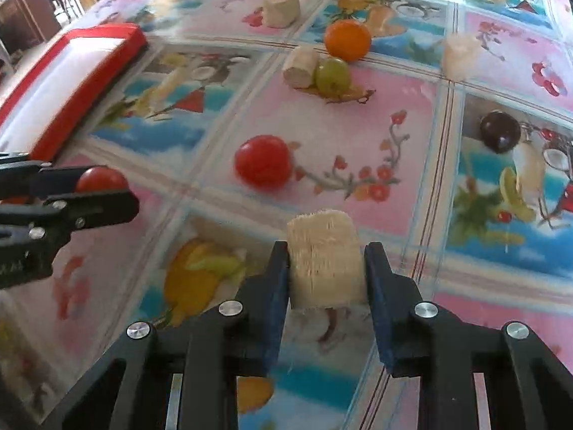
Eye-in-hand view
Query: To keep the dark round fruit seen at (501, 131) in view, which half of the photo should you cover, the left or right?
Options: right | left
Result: left
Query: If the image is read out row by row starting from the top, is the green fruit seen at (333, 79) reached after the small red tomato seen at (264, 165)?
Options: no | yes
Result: no
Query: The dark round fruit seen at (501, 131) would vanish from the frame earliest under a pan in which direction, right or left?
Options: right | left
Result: left
